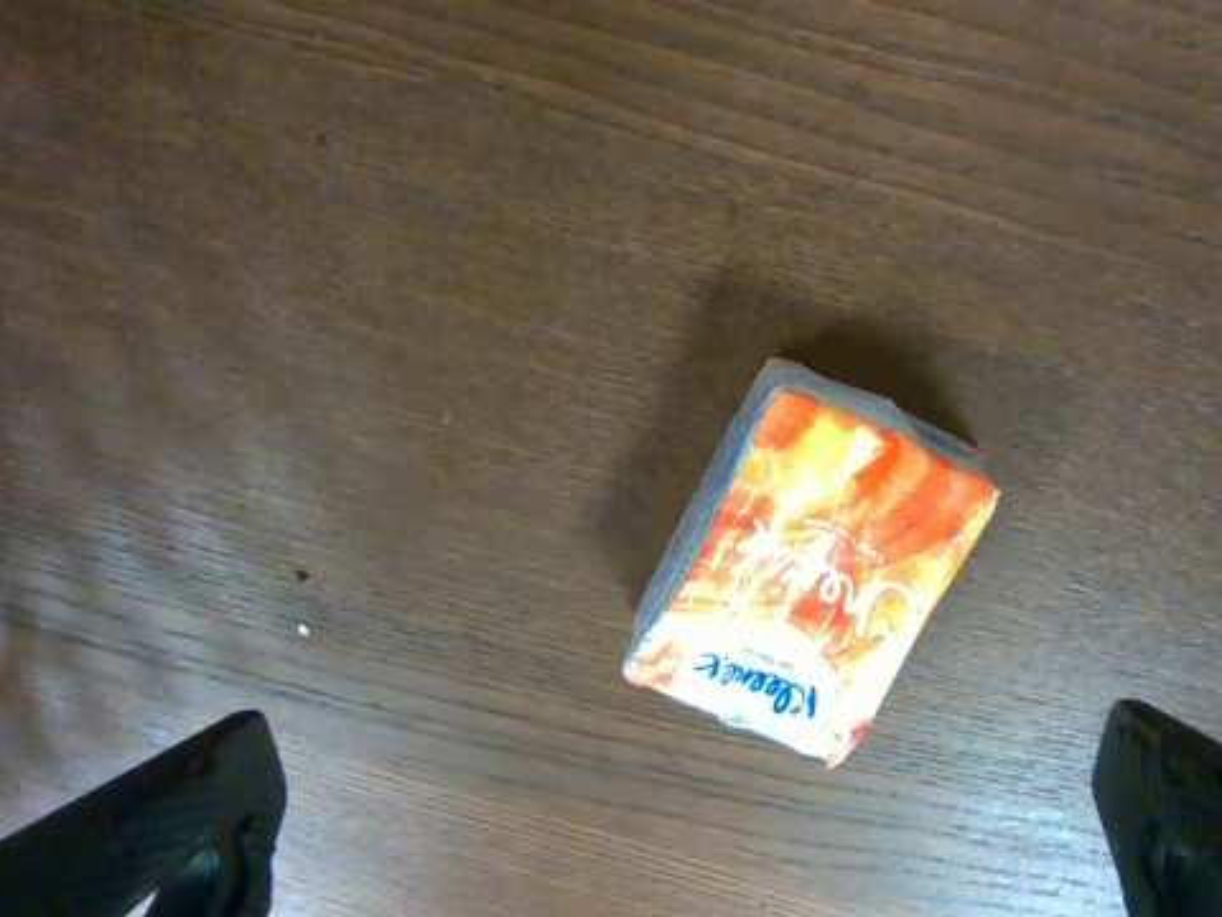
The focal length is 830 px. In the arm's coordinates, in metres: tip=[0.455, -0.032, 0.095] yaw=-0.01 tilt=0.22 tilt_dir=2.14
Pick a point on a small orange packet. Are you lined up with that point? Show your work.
Small orange packet: at (836, 518)
Where the gripper would land: (735, 526)
Offset right in the image ≈ 0.020 m
Offset up in the image ≈ 0.002 m
Image right, in the arm's axes = (cos(yaw), sin(yaw)) = (cos(-0.01), sin(-0.01)) = (1.000, -0.010)
Image up, in the arm's axes = (-sin(yaw), cos(yaw)) = (0.010, 1.000)
Move = offset right * image right + offset up * image up = 0.020 * (1.000, -0.010) + 0.002 * (0.010, 1.000) = (0.020, 0.002) m
Goal = tip + move = (0.455, -0.032) + (0.020, 0.002) = (0.475, -0.030) m
Length of the move = sqrt(0.020^2 + 0.002^2) = 0.02010 m
Lined up (within 0.02 m)? 0.02010 >= 0.02, so no
